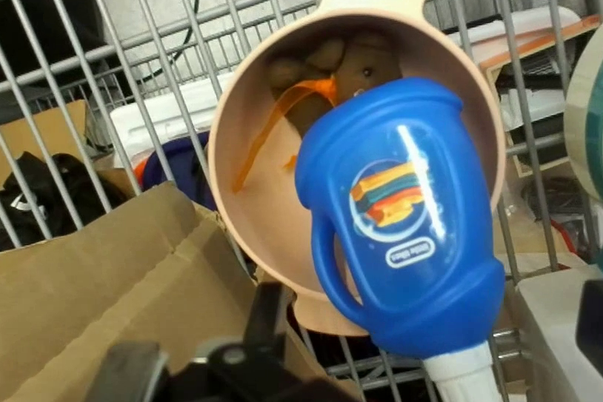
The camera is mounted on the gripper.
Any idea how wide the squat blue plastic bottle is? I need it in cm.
~7.0 cm
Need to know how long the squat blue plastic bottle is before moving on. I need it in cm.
~11.7 cm
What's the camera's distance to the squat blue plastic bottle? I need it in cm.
~19.4 cm
